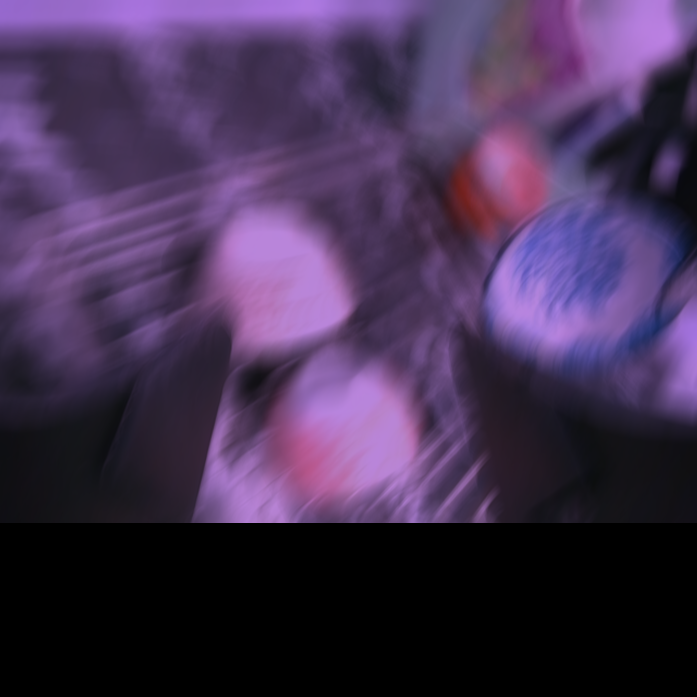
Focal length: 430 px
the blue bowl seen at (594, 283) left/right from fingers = Right by 6.4 inches
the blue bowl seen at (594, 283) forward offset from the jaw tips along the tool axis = 3.6 inches
